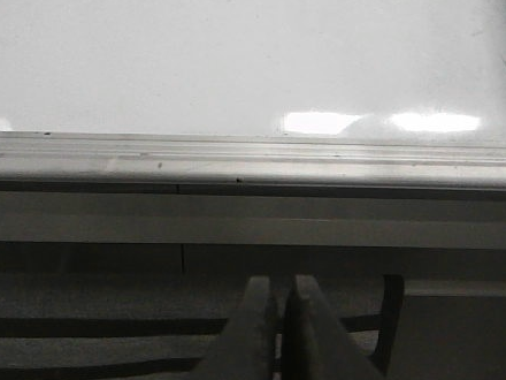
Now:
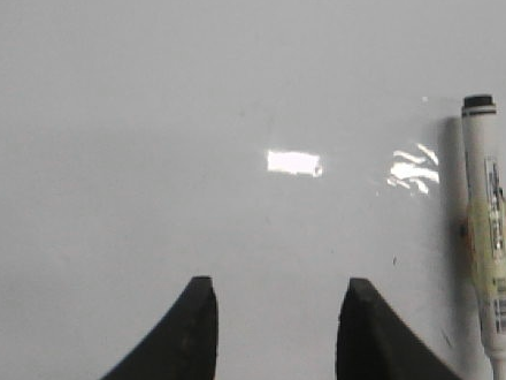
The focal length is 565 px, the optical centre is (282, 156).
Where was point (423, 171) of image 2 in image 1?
out of view
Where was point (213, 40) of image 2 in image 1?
out of view
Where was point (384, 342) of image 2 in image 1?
on the gripper
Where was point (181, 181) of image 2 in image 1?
out of view
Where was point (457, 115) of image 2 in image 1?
out of view
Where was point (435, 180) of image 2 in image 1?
out of view
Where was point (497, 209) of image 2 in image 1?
out of view
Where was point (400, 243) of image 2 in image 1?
out of view
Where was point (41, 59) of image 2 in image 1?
out of view
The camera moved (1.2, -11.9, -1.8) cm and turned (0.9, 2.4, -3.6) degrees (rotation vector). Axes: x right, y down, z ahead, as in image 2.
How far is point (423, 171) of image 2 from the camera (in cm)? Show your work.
Match in image 1: out of view, so can't triangulate
Depth ≈ 27.6 cm
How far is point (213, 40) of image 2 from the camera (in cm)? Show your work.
Match in image 1: out of view, so can't triangulate
Depth ≈ 26.8 cm
